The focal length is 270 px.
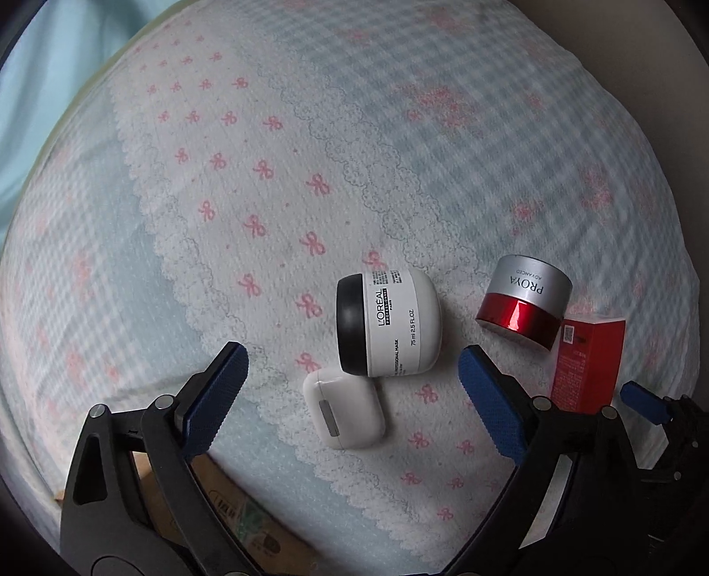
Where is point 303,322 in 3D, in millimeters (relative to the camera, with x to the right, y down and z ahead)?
(-31, 31, 161)

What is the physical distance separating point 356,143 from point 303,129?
0.125 ft

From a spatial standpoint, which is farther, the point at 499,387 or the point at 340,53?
the point at 340,53

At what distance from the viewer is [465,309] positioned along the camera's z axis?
0.16 m

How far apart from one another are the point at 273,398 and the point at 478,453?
0.511ft

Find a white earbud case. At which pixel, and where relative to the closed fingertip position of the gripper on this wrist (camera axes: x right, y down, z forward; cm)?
(343, 410), offset (-0.6, 4.5, 1.2)

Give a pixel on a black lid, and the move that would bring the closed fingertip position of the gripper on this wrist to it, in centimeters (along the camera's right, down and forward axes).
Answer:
[352, 325], offset (-0.1, -1.2, -1.6)

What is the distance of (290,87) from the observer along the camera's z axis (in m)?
0.17

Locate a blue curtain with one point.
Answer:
(39, 67)

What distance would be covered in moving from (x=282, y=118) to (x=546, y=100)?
0.22 meters

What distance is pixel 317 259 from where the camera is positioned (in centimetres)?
16.2

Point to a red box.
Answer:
[587, 368]

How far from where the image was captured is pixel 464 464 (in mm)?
155

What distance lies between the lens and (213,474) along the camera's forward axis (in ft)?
0.49

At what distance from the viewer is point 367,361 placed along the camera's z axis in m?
0.12

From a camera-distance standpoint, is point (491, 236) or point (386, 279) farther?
point (491, 236)

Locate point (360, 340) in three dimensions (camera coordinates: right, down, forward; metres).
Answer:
(0.002, 0.029, 0.113)

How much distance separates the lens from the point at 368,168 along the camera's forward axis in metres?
0.16

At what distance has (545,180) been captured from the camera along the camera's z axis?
0.523ft

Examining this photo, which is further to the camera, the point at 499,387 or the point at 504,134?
the point at 504,134

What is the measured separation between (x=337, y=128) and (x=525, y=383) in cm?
22.2
